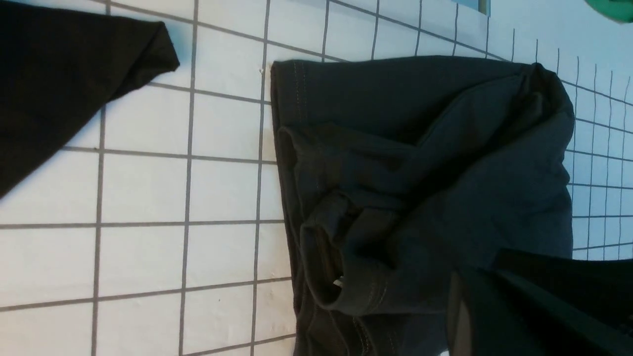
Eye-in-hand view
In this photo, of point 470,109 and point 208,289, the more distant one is point 470,109.
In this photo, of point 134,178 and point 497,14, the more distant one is point 497,14.
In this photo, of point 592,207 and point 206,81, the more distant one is point 592,207.
